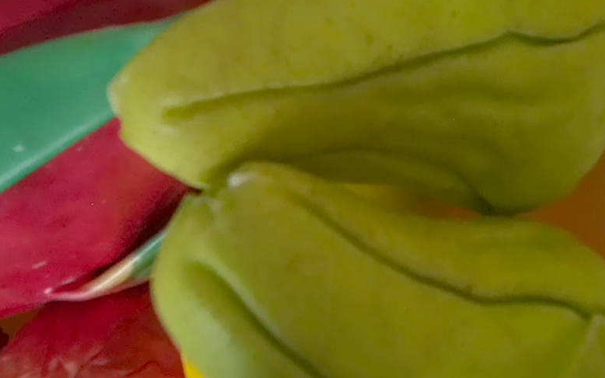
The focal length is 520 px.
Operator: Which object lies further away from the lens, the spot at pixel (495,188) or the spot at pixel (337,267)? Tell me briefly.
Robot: the spot at pixel (495,188)
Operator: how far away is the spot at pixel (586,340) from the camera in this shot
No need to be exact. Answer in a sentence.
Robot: The depth is 67 mm.
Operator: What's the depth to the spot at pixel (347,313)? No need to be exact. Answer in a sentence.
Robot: I'd estimate 67 mm.
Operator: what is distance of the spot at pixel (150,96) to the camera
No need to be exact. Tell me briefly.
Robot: Estimated at 78 mm.
